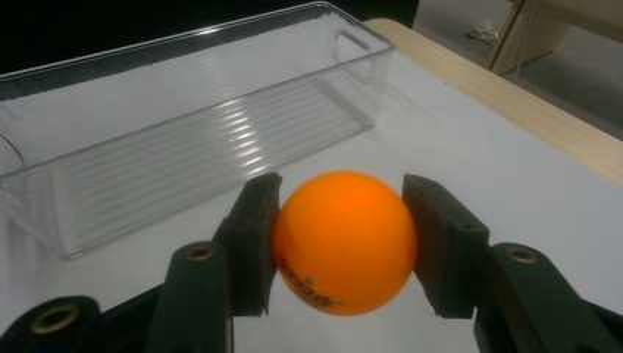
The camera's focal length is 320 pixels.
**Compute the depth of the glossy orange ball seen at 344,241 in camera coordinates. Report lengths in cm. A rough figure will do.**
7 centimeters.

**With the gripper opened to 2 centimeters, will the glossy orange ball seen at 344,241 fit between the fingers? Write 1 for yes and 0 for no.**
0

